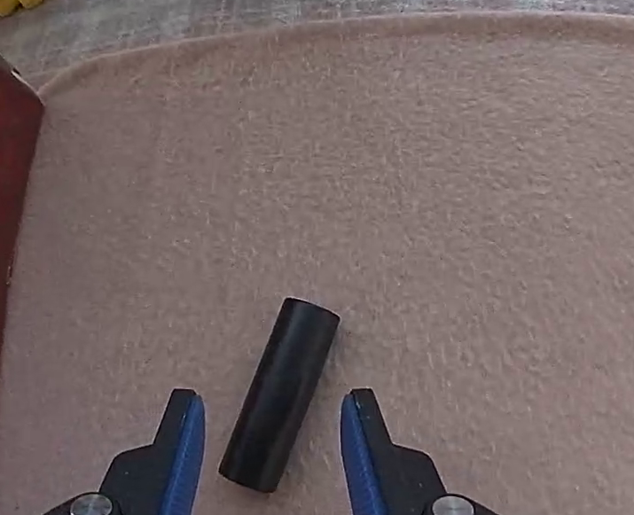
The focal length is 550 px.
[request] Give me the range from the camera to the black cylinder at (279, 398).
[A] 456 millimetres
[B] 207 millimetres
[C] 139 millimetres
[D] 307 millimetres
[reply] C
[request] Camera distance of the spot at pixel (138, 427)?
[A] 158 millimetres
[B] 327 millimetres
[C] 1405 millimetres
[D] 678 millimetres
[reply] A
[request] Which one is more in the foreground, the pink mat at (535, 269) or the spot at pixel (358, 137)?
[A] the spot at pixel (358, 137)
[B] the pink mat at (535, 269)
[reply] B
